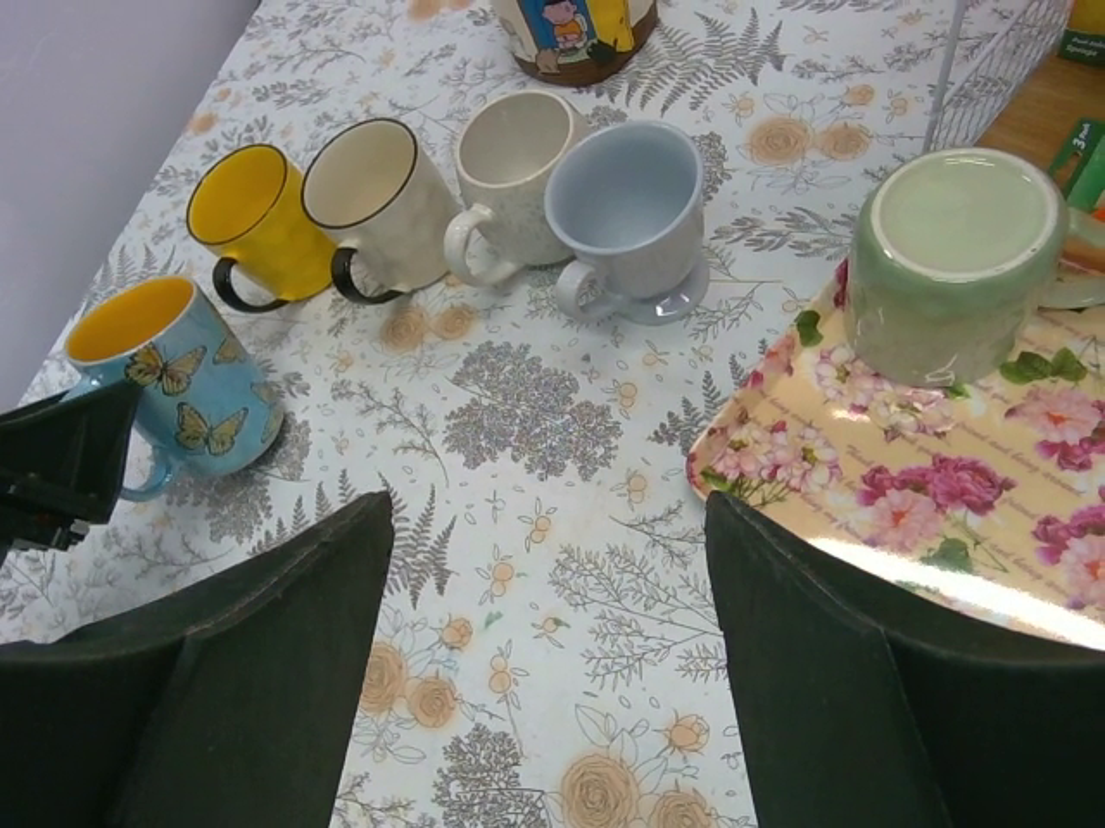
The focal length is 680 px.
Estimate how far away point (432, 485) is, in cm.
43.7
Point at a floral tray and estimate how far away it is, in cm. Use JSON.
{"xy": [960, 492], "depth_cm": 33.0}
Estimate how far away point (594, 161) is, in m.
0.38
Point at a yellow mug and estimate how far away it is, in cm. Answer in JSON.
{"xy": [247, 197], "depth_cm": 51.8}
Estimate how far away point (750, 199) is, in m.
0.44
